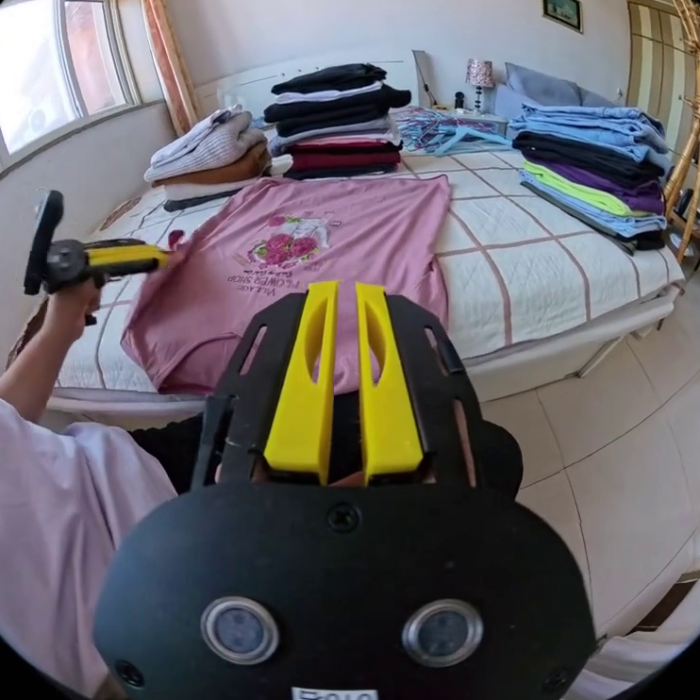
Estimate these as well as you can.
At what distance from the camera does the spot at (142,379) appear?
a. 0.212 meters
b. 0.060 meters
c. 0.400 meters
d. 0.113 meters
c

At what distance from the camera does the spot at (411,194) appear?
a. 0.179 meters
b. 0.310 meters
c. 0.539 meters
c

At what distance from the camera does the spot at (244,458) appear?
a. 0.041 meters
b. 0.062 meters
b

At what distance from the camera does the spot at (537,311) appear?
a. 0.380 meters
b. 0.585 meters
a

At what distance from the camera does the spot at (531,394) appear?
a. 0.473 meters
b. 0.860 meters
b

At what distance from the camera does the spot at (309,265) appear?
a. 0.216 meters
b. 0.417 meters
b

